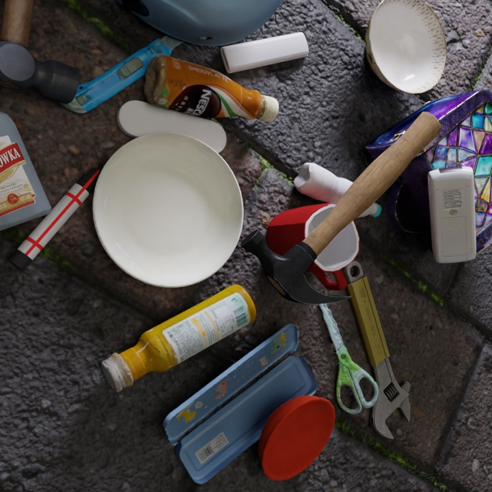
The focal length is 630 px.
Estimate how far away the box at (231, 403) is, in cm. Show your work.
Opposite edges: (177, 456), (304, 359)
Real size across the view ~ 20.3 cm
Size in the image = sqrt((304 - 177)**2 + (456 - 359)**2) = 160 px
Depth = focal length * real size / size in the image = 630 * 20.3 / 160 = 79.9 cm
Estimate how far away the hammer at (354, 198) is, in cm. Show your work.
Opposite edges: (249, 252), (437, 120)
Real size across the view ~ 28.3 cm
Size in the image = sqrt((437 - 249)**2 + (252 - 120)**2) = 230 px
Depth = focal length * real size / size in the image = 630 * 28.3 / 230 = 77.5 cm
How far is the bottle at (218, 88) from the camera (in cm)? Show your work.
Opposite edges: (145, 75), (279, 109)
Real size across the view ~ 17.0 cm
Size in the image = sqrt((279 - 145)**2 + (109 - 75)**2) = 138 px
Depth = focal length * real size / size in the image = 630 * 17.0 / 138 = 77.6 cm
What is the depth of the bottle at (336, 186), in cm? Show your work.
Opposite edges: (298, 173), (380, 213)
Real size across the view ~ 12.8 cm
Size in the image = sqrt((380 - 298)**2 + (213 - 173)**2) = 91 px
Depth = focal length * real size / size in the image = 630 * 12.8 / 91 = 88.6 cm
